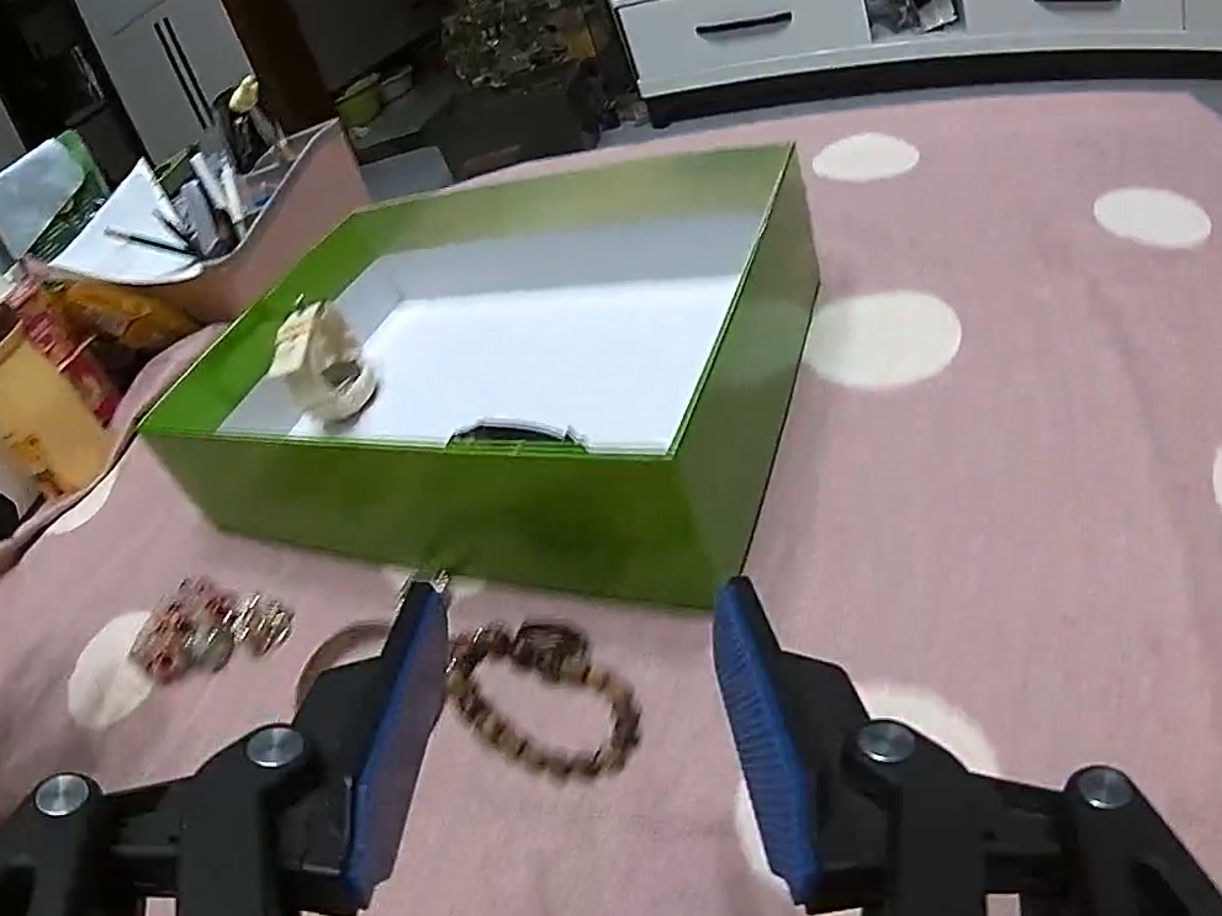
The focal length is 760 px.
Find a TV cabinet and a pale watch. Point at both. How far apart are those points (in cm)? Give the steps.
TV cabinet: at (967, 15), depth ≈ 143.9 cm
Pale watch: at (326, 366), depth ≈ 39.1 cm
Difference across the image ≈ 136.5 cm
Depth difference = 143.9 - 39.1 = 104.8 cm
Total distance = √(difference across the image² + depth difference²) = √(136.5² + 104.8²) = 172.1 cm
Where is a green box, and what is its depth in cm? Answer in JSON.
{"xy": [474, 496], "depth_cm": 23.6}
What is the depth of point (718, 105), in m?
1.816
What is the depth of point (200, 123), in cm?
262.7
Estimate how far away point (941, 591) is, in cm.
21.4
